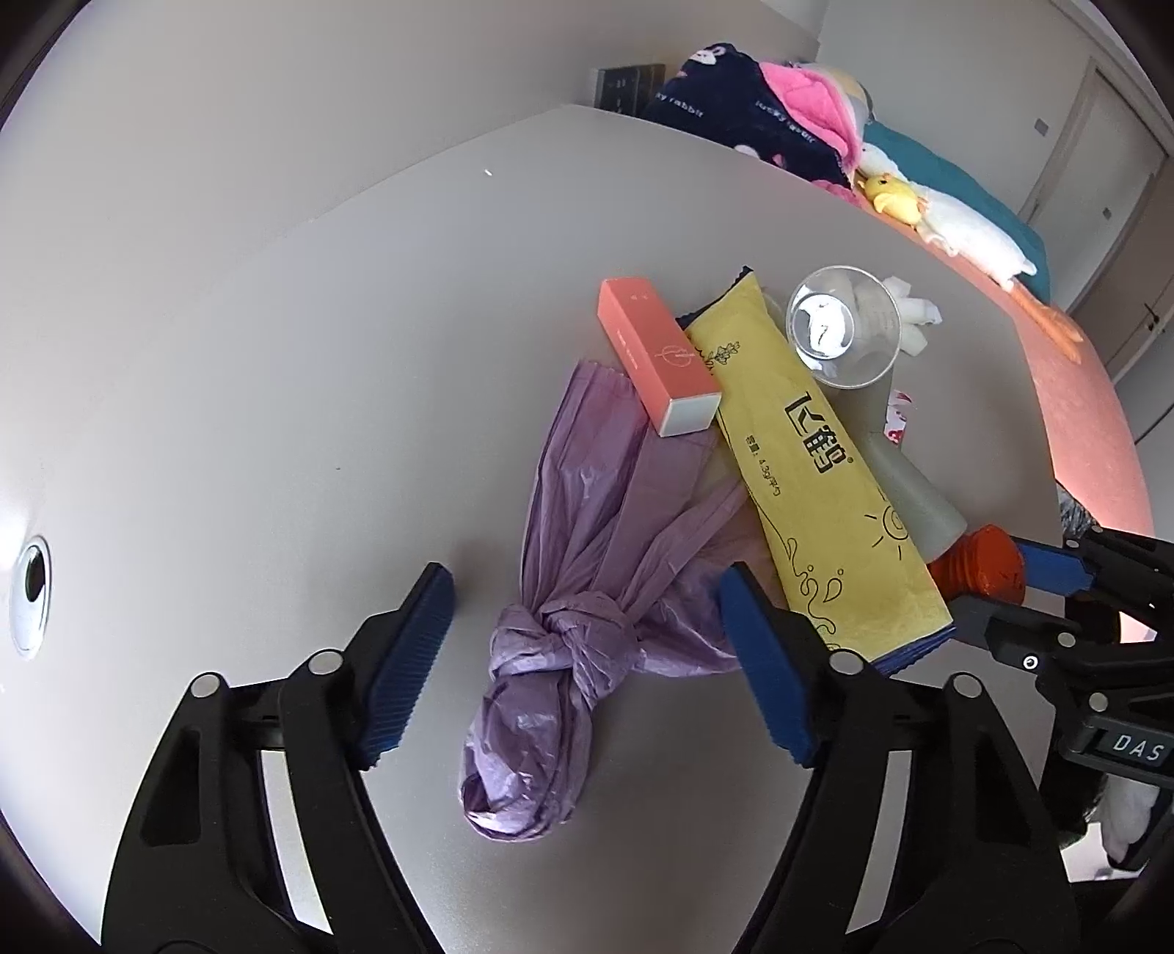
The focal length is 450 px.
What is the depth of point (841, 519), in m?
0.115
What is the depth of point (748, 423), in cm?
13.7
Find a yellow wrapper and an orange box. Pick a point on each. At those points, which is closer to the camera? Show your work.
Yellow wrapper: at (850, 568), depth ≈ 11.1 cm
Orange box: at (679, 392), depth ≈ 13.7 cm
Comparison: 11.1 < 13.7
Closer: yellow wrapper
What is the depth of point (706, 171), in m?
0.285
